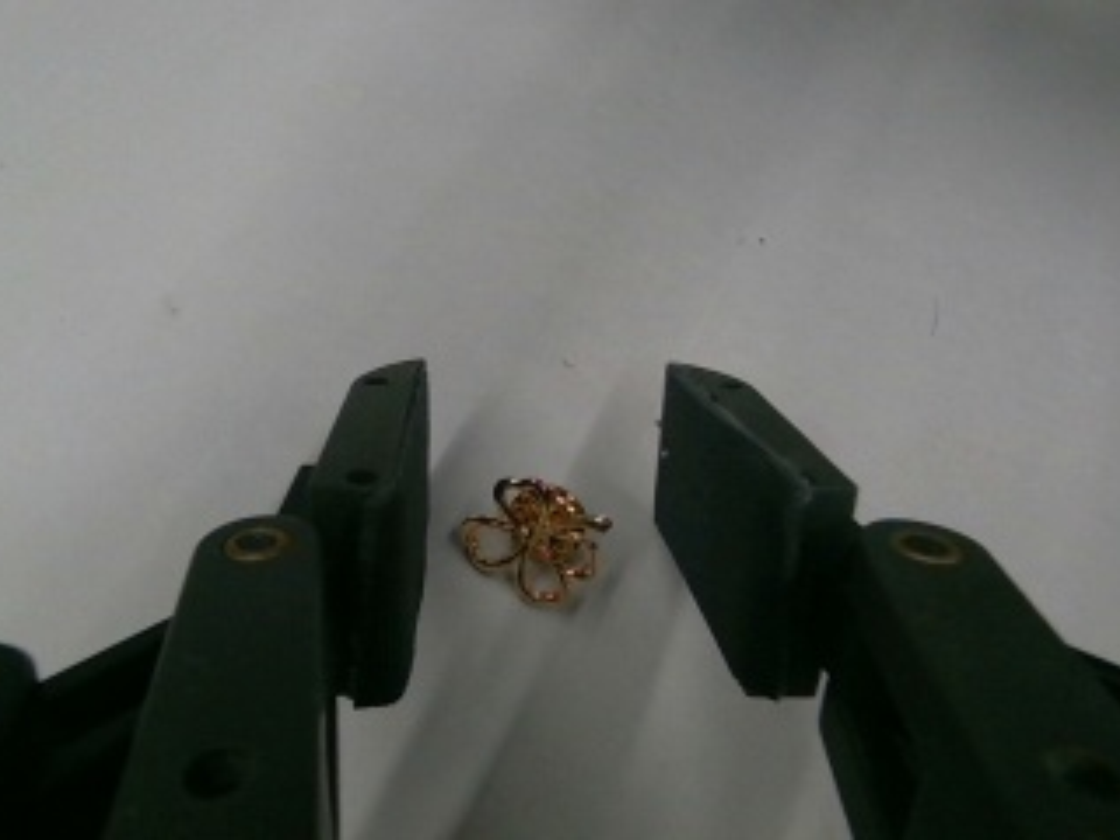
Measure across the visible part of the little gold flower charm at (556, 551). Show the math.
Actual span ≈ 1.6 cm
Edge pixels: (500, 515), (594, 576)
Apparent span = sqrt((594 - 500)^2 + (576 - 515)^2) = 112 px
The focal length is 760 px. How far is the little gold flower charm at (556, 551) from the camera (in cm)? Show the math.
Distance = focal length * actual span / apparent span = 760 * 1.6 / 112 = 10.9 cm
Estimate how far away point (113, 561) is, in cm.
10.2
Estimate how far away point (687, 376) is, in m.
0.093
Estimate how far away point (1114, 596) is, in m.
0.110
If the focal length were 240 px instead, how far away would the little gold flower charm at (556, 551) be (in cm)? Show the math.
Distance = focal length * actual span / apparent span = 240 * 1.6 / 112 = 3.4 cm
